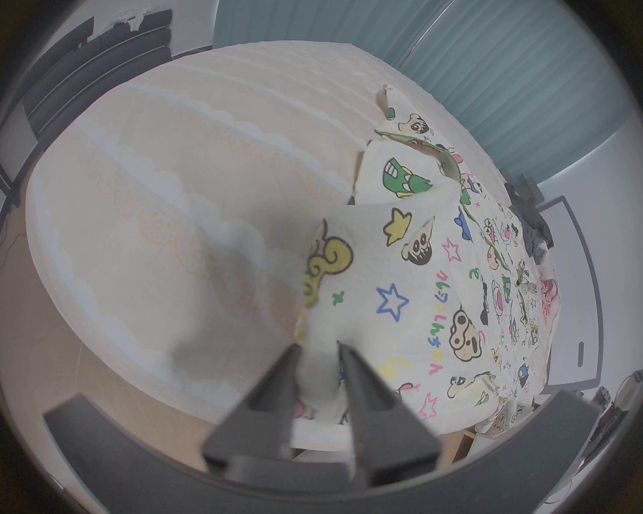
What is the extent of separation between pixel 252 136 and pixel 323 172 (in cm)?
6.2

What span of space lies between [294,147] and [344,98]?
172mm

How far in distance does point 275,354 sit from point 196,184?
4.05 inches

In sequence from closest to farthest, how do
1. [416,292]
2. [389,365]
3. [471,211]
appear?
[389,365] → [416,292] → [471,211]

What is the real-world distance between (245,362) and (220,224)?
70mm

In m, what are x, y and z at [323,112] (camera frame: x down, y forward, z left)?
(-0.158, 0.156, -0.002)

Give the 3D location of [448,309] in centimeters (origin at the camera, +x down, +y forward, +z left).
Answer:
(4.4, 12.1, -10.6)

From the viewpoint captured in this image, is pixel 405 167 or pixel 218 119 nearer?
pixel 218 119

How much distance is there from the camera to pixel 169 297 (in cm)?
6.4

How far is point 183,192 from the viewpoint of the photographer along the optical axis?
79 millimetres

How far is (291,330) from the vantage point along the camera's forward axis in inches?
3.17

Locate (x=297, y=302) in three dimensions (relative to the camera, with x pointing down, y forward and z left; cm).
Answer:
(2.3, 8.5, 1.2)

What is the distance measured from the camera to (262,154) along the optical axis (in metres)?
0.106

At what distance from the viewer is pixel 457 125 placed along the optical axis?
1.945 feet

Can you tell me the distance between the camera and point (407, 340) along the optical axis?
0.324 ft

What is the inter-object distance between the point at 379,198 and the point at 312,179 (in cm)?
5.6

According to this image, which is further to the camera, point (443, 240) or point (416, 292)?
point (443, 240)

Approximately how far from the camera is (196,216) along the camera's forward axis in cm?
7.8

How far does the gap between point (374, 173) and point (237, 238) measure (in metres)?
0.119

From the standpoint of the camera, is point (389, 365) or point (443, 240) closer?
point (389, 365)

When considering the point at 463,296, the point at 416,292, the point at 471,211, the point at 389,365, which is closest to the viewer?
the point at 389,365

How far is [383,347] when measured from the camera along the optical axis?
3.59 inches

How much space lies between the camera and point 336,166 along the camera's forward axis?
128mm
